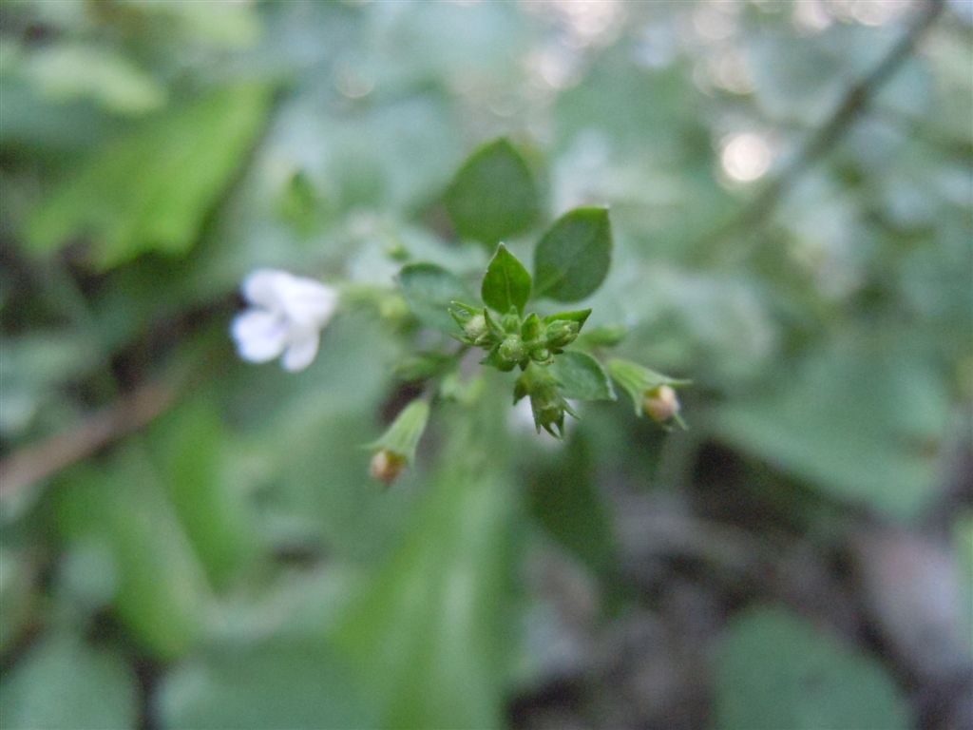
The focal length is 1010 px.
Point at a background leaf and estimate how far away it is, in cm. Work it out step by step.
Location: (153, 180)
Opposite edges: (34, 250), (270, 100)
Span in pixels = sqrt((270 - 34)^2 + (250 - 100)^2) = 280 px
True span: about 3.8 cm
Distance from the camera = focal length * true span / span in pixels = 1010 * 3.8 / 280 = 13.7 cm
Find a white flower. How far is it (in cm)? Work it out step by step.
Location: (283, 317)
Opposite edges: (243, 358), (318, 281)
Span in pixels = sqrt((318 - 243)^2 + (358 - 281)^2) = 107 px
True span: about 1.0 cm
Distance from the camera = focal length * true span / span in pixels = 1010 * 1.0 / 107 = 9.4 cm
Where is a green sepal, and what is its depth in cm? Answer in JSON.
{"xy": [639, 380], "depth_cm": 8.3}
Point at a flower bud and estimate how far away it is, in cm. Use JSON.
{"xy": [399, 442], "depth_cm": 8.3}
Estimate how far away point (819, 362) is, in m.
0.154
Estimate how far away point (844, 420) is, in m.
0.153
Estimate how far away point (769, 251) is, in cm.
15.2
